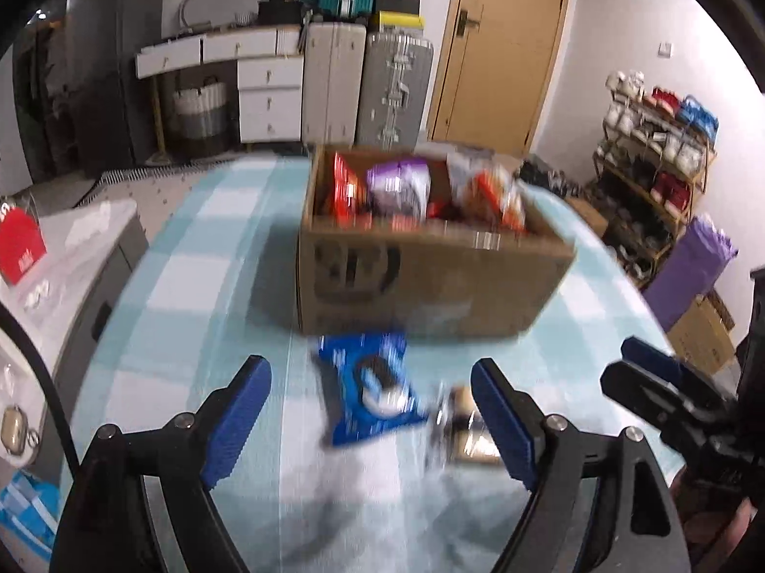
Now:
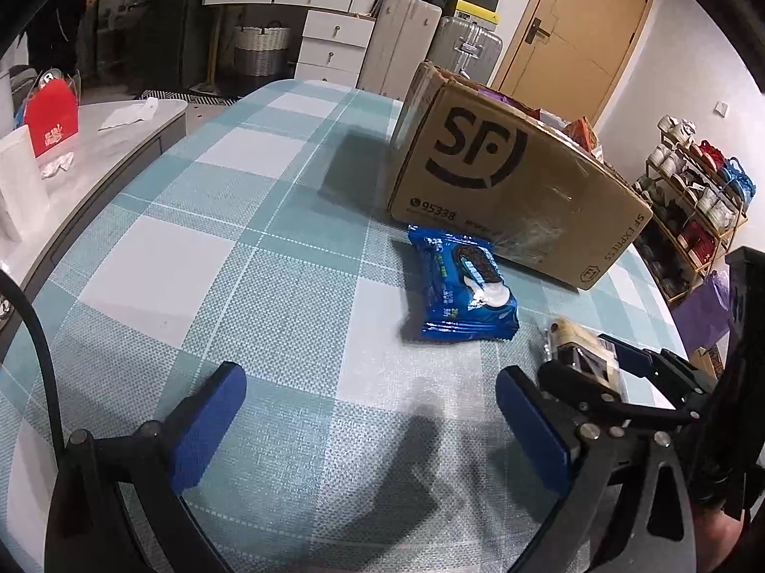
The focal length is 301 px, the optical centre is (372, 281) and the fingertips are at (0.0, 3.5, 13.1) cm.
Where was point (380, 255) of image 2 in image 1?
[301, 372]
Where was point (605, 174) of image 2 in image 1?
[499, 249]
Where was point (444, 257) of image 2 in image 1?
[346, 375]
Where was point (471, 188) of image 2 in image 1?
[362, 302]
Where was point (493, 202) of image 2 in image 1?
[389, 303]
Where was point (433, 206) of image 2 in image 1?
[337, 318]
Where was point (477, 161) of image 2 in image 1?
[357, 281]
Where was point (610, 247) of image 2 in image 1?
[535, 297]
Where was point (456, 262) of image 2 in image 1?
[356, 378]
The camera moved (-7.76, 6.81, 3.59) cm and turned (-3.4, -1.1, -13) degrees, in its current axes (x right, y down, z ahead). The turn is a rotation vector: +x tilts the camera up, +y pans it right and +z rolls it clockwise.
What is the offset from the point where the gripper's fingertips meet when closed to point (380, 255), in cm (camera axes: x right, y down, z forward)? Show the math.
Match in image 1: (301, 372)
Lens distortion: too large to triangulate
Estimated depth ~ 21.5 cm
Right of the camera = (x - centre x) * depth / focal length = (380 - 372) * 21.5 / 301 = 0.6 cm
Down from the camera = (y - centre y) * depth / focal length = (255 - 281) * 21.5 / 301 = -1.9 cm
Offset = (right, down, depth) - fingertips = (0.6, -1.9, 21.5) - (0.0, 3.5, 13.1) = (0.6, -5.4, 8.4) cm
Would closing now pinch that exact spot? no
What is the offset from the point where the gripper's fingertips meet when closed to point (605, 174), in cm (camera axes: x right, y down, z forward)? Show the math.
Match in image 1: (499, 249)
Lens distortion: too large to triangulate
Estimated depth ~ 17.3 cm
Right of the camera ~ 18.5 cm
Down from the camera ~ -8.5 cm
Offset = (right, down, depth) - fingertips = (18.5, -8.5, 17.3) - (0.0, 3.5, 13.1) = (18.5, -12.0, 4.2) cm
Would closing now pinch that exact spot? no
